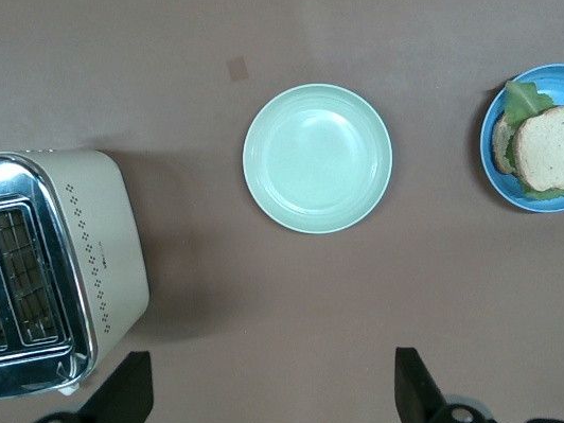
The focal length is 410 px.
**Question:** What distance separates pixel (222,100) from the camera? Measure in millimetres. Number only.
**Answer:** 559

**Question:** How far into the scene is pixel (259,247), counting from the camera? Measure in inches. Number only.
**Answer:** 23.3

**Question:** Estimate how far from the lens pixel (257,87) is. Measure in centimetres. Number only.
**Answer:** 55.4

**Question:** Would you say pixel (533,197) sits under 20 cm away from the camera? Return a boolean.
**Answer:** false

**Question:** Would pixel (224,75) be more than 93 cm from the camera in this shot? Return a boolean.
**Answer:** false

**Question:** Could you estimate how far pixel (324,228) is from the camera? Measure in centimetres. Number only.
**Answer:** 56.7

